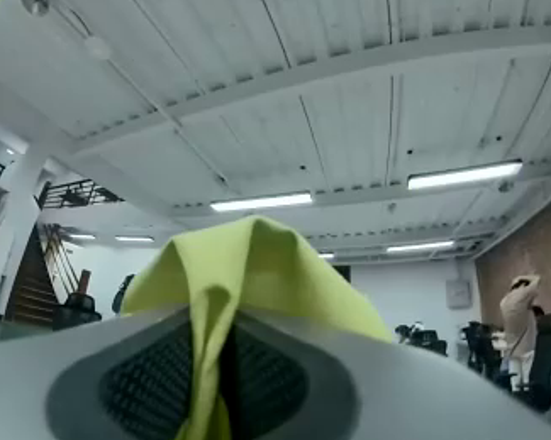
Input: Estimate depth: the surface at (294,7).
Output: 124.0 cm
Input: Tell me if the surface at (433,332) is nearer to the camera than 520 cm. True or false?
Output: true
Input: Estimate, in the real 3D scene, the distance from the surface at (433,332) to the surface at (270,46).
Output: 355.3 cm
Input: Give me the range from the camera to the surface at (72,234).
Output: 559.4 cm
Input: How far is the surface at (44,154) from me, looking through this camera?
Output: 201.6 cm
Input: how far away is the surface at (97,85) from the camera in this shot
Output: 166.3 cm
